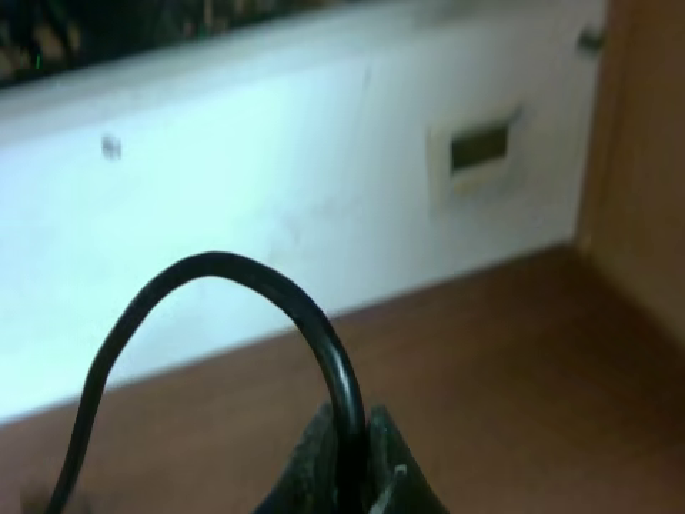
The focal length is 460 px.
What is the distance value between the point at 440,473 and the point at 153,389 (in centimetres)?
39.9

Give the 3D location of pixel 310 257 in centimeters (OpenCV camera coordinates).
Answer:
(-4.3, 0.1, 64.0)

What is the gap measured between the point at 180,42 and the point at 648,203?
0.58 meters

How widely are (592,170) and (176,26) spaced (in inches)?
22.28

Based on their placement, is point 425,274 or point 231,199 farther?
point 425,274

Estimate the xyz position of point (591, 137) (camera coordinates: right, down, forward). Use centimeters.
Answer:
(34.8, -16.6, 63.0)

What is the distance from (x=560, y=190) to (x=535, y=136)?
0.389 ft

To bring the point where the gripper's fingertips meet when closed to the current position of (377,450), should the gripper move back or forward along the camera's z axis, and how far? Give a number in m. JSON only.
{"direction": "back", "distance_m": 0.024}

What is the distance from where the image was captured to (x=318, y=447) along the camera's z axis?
7.1cm

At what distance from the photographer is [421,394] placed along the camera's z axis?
56.6 cm

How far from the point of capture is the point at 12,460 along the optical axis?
60.1 cm

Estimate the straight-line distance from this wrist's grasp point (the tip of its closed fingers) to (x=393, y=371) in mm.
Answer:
520

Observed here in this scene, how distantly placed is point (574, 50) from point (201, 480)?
0.67 meters

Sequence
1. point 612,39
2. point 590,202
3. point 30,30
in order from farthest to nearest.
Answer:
point 590,202 > point 612,39 > point 30,30

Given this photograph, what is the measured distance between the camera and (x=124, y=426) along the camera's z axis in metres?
0.61

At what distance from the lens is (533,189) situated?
0.67m

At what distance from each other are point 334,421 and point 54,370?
2.293ft

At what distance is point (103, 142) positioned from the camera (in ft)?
1.57

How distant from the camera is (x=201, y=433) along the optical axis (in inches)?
22.91

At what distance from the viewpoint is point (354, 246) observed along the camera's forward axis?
25.49 inches

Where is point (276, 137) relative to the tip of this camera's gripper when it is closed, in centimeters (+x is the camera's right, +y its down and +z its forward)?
(-7.7, -16.8, 42.8)

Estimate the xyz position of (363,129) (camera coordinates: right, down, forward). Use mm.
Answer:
(25, -150, 542)

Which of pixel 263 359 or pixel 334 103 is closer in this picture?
pixel 334 103

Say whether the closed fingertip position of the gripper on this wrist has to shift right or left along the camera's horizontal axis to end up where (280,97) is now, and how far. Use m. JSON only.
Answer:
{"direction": "left", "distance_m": 0.069}

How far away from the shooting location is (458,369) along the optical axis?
1.916 feet

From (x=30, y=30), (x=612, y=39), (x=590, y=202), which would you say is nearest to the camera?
(x=30, y=30)

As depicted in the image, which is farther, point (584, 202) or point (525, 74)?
point (584, 202)
